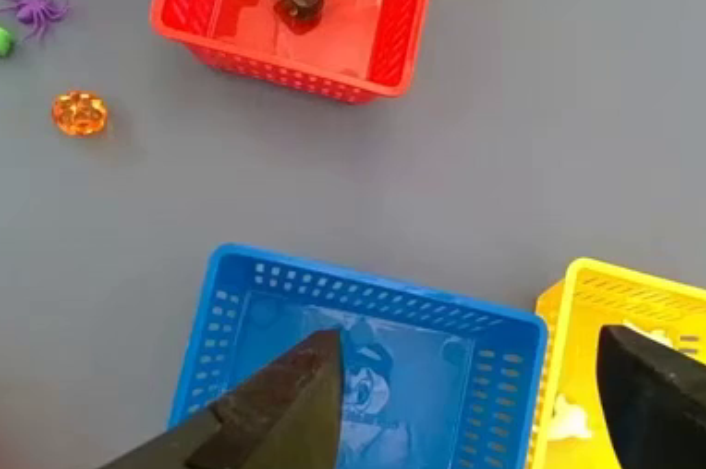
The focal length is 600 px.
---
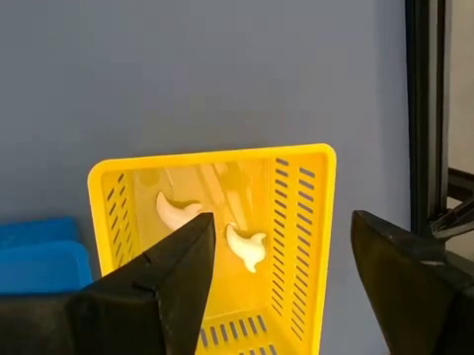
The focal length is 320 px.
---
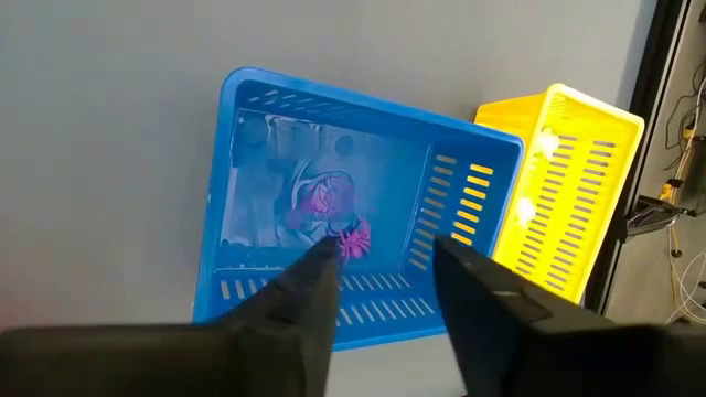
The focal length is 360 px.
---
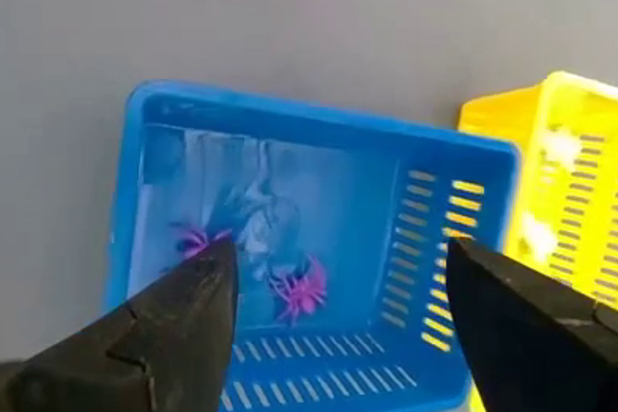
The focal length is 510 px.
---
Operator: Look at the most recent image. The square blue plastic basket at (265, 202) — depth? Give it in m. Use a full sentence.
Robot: The square blue plastic basket at (265, 202) lies at roughly 0.219 m from the camera.
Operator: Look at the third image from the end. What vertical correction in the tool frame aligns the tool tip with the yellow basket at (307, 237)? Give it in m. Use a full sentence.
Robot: In the eye-in-hand camera, the up/down gap between the gripper's aim and the yellow basket at (307, 237) is 0.043 m down.
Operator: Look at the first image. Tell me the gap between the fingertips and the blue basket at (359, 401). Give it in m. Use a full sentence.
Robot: From the end effector fingertips to the blue basket at (359, 401) it is 0.207 m.
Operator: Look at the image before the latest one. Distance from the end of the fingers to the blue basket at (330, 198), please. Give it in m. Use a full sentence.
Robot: Measured at the fingertips, my distance to the blue basket at (330, 198) is 0.100 m.
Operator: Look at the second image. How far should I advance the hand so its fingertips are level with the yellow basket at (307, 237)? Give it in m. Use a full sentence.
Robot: The gripper's remaining advance to be level with the yellow basket at (307, 237) is 0.066 m.
